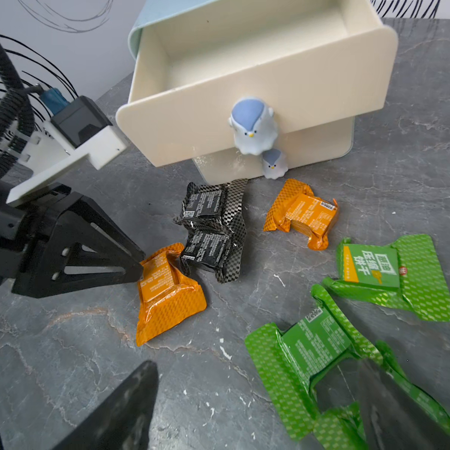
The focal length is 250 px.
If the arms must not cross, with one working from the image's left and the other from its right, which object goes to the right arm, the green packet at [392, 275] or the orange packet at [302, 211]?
the green packet

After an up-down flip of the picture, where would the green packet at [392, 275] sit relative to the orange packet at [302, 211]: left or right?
right

